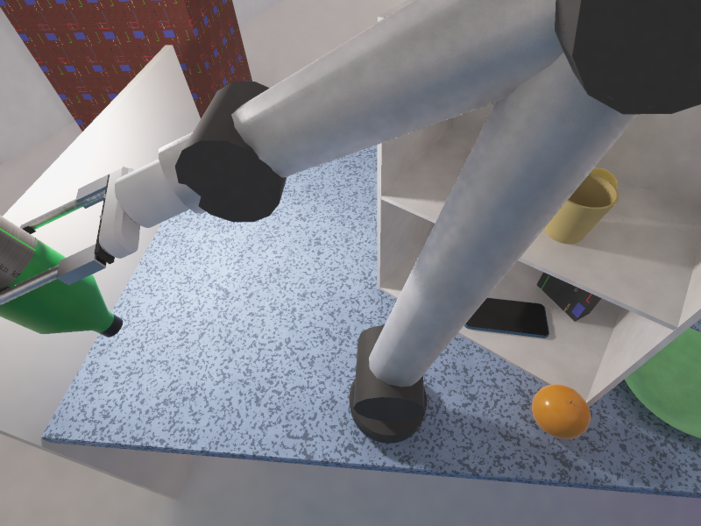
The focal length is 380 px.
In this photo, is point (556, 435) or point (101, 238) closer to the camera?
point (101, 238)

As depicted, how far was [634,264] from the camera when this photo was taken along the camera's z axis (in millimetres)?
501

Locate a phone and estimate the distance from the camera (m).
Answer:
[510,318], 0.735 m

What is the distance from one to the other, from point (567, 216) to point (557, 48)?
13.85 inches

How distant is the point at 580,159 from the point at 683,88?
5.6 centimetres

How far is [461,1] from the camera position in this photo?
0.656ft

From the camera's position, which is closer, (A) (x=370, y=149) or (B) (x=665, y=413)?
(B) (x=665, y=413)

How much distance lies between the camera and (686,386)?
0.649 metres

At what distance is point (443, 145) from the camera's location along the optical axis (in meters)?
0.691

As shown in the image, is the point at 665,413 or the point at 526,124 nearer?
the point at 526,124

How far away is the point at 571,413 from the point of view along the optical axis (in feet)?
1.854

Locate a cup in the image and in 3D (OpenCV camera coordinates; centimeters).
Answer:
(583,217), at (29.3, -5.7, 48.0)

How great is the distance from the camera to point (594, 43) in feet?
0.524

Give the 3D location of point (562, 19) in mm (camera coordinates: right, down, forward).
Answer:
(95, -109, 171)

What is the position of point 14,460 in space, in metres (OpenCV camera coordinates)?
(-1.066, 0.627, 1.209)

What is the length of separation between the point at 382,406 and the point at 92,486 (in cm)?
114.5

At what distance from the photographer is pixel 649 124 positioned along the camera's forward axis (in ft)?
1.751

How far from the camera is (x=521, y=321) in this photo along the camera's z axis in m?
0.731

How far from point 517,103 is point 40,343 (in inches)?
31.07
